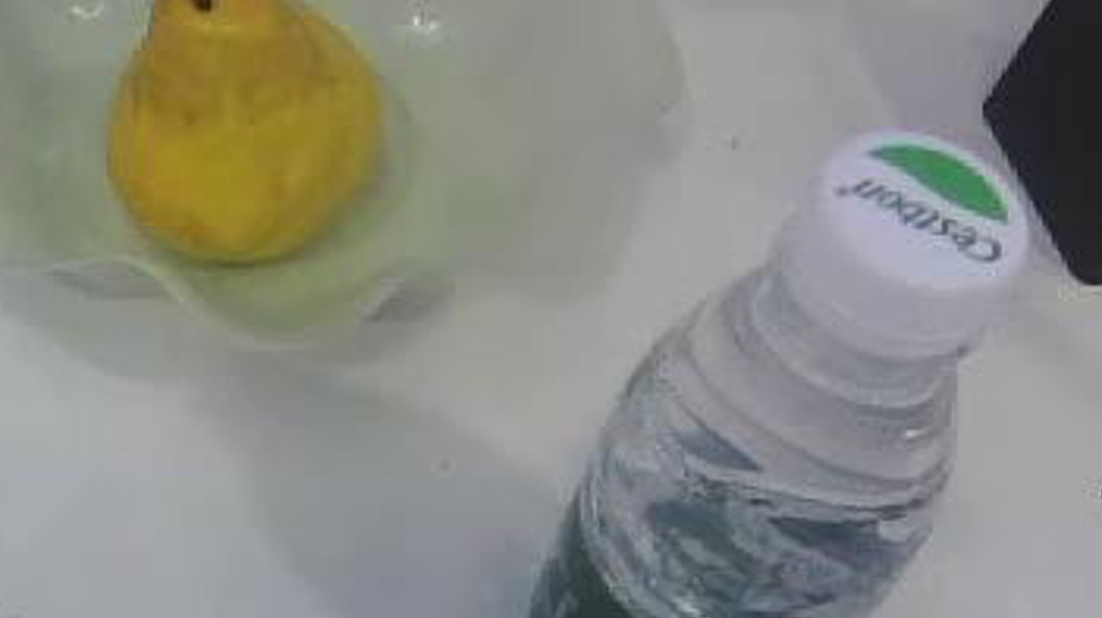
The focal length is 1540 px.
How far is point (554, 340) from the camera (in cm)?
42.2
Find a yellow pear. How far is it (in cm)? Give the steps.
Pixel: (246, 127)
Edge pixels: (171, 243), (309, 8)
Size in pixels = √((309 - 171)² + (243 - 8)²) = 273 px
Physical size ≈ 6.9 cm
Distance = focal length × physical size / size in pixels = 1540 × 6.9 / 273 = 38.9 cm
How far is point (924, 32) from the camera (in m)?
0.511
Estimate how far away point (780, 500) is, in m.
0.254
